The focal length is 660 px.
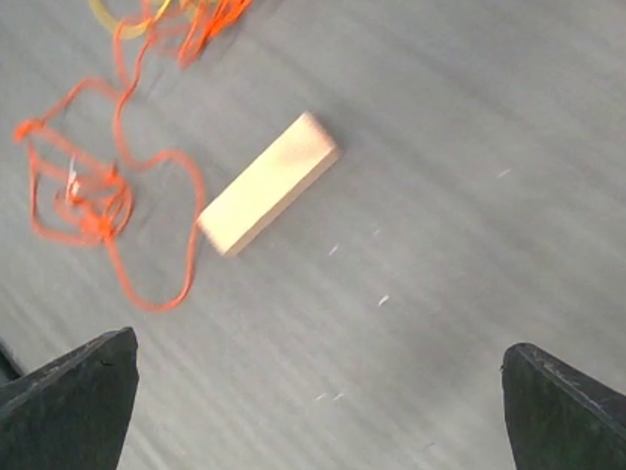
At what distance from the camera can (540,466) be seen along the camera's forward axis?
11.9cm

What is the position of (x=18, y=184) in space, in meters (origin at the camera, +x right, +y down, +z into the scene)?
(-0.176, -0.030, 0.399)

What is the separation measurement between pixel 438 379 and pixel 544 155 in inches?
4.29

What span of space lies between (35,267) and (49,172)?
0.057 metres

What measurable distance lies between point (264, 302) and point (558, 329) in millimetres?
139

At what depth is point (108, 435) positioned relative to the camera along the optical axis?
13.1 cm

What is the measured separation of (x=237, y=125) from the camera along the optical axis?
346 millimetres

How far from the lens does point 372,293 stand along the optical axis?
0.306 meters

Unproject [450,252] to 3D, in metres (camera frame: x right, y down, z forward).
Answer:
(0.062, 0.008, 0.295)

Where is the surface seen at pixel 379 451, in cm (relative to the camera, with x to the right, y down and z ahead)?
(3.1, 9.9, 29.4)

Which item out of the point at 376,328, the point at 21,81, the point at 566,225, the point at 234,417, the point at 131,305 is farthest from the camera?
the point at 21,81

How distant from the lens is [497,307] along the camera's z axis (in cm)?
28.4

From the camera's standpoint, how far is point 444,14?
1.023ft

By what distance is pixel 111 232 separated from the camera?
36.7 cm

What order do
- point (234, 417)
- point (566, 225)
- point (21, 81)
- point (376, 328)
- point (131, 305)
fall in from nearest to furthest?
point (566, 225) < point (376, 328) < point (234, 417) < point (131, 305) < point (21, 81)

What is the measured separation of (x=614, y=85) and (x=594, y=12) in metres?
0.034

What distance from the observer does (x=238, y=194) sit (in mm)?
324

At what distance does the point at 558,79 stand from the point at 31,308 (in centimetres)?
30.8

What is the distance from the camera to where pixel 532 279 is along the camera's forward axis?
28.0cm

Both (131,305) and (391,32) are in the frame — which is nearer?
(391,32)

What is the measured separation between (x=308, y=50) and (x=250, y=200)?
8.3cm

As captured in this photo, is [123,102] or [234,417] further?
[123,102]

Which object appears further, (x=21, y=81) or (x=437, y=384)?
(x=21, y=81)
